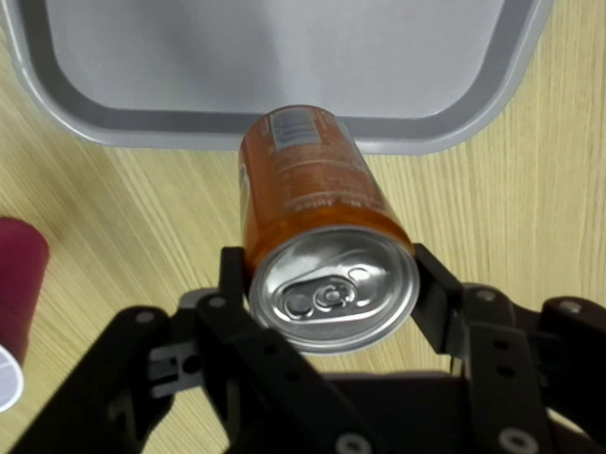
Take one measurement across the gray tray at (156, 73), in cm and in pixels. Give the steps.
Real size ≈ 30.3 cm
Opposite edges: (19, 77), (521, 77)
Apparent size = 521 − 19 = 502 px
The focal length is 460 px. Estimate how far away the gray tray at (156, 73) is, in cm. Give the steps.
Distance from the camera = focal length × real size / apparent size = 460 × 30.3 / 502 = 27.8 cm
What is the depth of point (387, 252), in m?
0.14
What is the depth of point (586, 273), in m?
0.41
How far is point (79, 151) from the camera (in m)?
0.32
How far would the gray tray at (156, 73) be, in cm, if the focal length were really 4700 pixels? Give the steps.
Distance from the camera = focal length × real size / apparent size = 4700 × 30.3 / 502 = 283.7 cm
